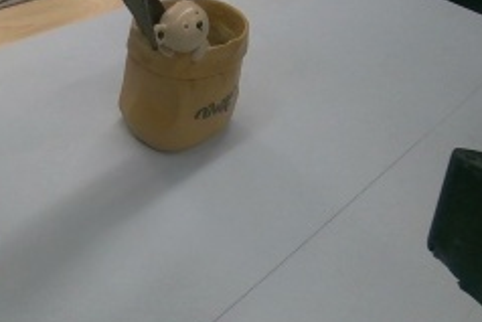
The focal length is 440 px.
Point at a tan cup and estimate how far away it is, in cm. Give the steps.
Location: (179, 90)
Edge pixels: (126, 64), (238, 83)
Size in the image = sqrt((238 - 126)^2 + (83 - 64)^2) = 114 px
Physical size ≈ 7.5 cm
Distance = focal length * physical size / size in the image = 440 * 7.5 / 114 = 28.9 cm
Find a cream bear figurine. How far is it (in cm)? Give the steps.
Location: (183, 27)
Edge pixels: (161, 22), (209, 27)
Size in the image = sqrt((209 - 161)^2 + (27 - 22)^2) = 48 px
Physical size ≈ 2.7 cm
Distance = focal length * physical size / size in the image = 440 * 2.7 / 48 = 24.8 cm
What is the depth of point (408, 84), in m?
0.399
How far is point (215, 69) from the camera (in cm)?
27.0
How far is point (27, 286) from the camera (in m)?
0.232
